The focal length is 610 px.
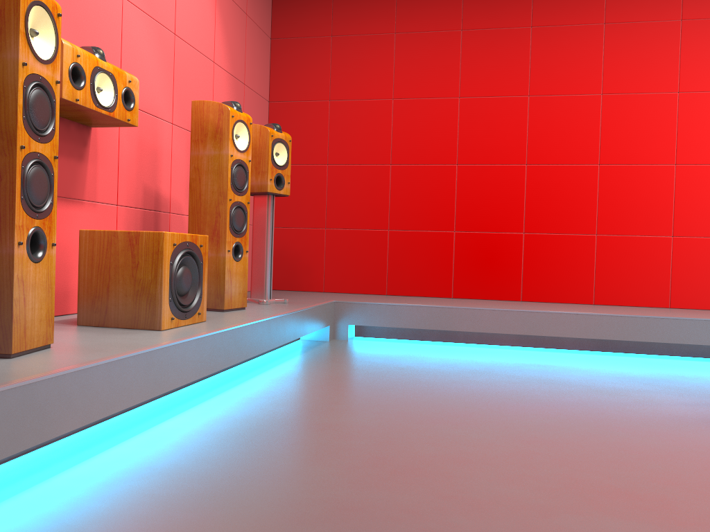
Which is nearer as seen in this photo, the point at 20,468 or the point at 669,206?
the point at 20,468

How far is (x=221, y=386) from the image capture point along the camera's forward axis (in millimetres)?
2476

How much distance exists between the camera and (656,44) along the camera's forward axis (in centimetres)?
429

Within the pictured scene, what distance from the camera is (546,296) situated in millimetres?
4459

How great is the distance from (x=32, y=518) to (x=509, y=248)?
379 cm

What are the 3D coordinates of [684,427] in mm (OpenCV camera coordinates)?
(1114, 547, 2078)

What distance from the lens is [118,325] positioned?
2257 millimetres

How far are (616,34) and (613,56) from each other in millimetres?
156

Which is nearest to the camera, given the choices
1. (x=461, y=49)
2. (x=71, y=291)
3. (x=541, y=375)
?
(x=71, y=291)

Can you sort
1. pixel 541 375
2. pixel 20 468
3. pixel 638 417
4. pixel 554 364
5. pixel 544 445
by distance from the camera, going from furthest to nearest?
pixel 554 364 → pixel 541 375 → pixel 638 417 → pixel 544 445 → pixel 20 468

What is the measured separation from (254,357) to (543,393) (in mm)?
1450

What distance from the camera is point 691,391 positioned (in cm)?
269

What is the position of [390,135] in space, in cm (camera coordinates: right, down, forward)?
(27, -100, 469)

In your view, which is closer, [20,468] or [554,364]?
[20,468]

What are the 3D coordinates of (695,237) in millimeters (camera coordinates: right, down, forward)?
(2353, -199, 4246)

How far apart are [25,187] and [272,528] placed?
3.56 feet

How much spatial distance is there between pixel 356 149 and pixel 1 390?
3747mm

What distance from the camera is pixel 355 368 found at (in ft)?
9.73

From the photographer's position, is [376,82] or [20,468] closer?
[20,468]

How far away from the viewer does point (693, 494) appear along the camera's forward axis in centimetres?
147

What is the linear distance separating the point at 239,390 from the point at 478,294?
8.38ft

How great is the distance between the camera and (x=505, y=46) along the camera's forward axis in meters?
4.50

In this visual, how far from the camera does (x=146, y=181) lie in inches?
126
